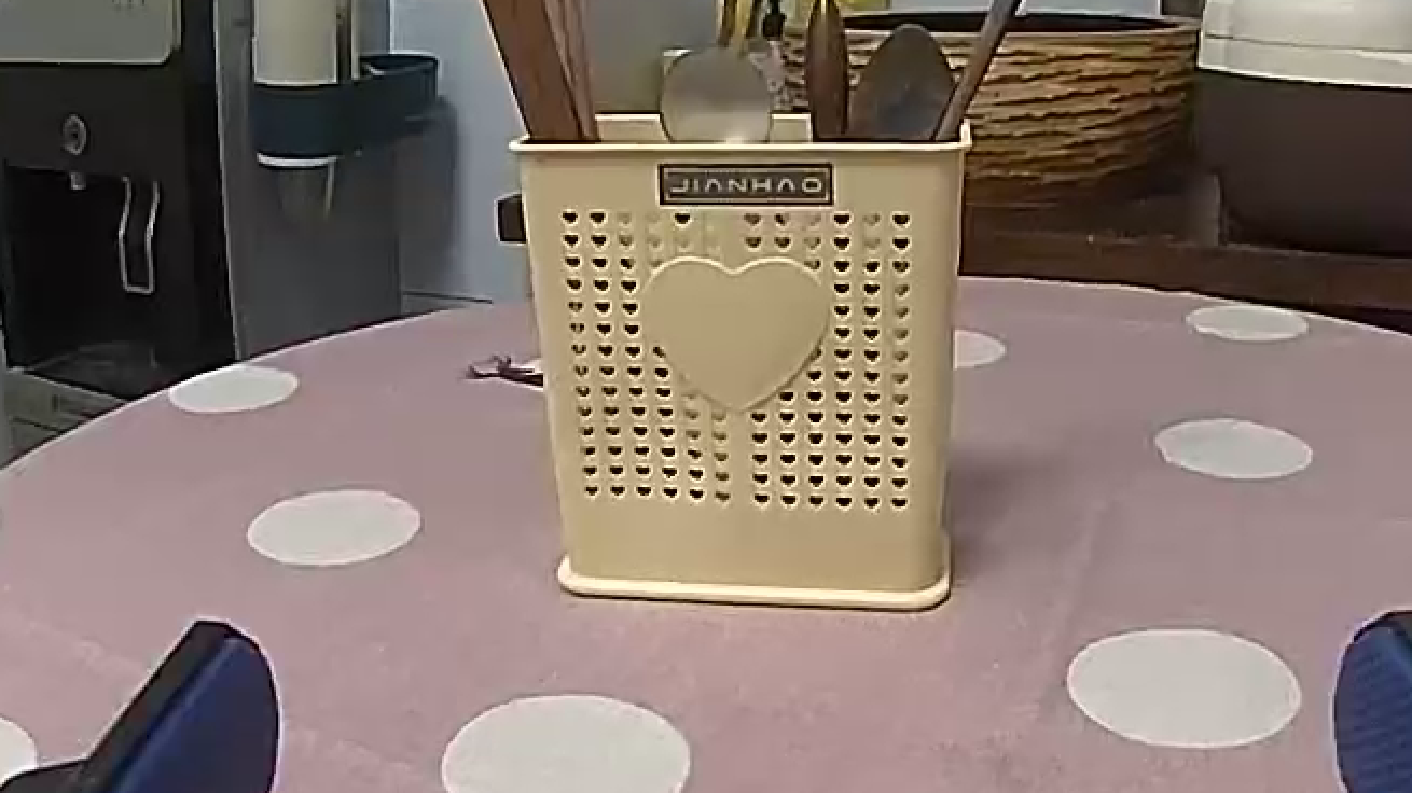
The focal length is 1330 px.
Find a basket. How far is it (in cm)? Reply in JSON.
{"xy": [749, 313], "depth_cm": 40.7}
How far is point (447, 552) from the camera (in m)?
0.471
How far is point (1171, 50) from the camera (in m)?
1.046
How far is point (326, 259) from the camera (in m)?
1.175
